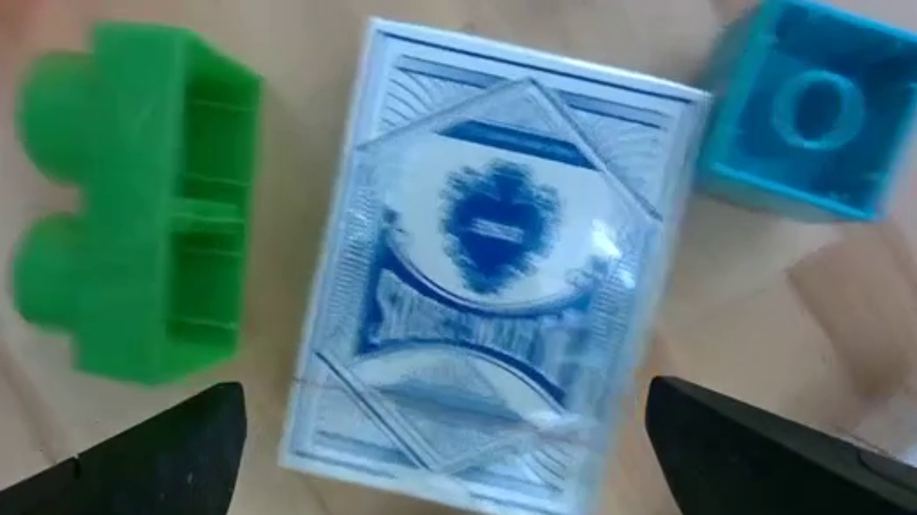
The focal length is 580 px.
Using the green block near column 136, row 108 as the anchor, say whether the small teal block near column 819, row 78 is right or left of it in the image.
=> right
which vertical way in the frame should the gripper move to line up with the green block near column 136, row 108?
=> up
